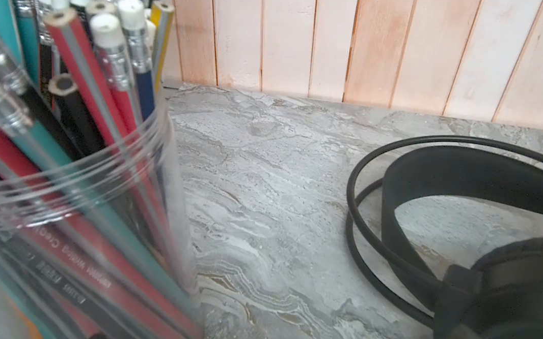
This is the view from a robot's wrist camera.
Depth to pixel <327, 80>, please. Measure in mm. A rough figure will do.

473

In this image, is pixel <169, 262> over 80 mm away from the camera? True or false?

true

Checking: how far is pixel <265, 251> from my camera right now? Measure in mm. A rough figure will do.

264

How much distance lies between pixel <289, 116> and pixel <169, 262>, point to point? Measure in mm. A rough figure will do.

277

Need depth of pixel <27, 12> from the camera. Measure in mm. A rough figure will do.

125

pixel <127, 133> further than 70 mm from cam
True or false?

true

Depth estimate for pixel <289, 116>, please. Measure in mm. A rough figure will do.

412

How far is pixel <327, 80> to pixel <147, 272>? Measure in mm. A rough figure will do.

383

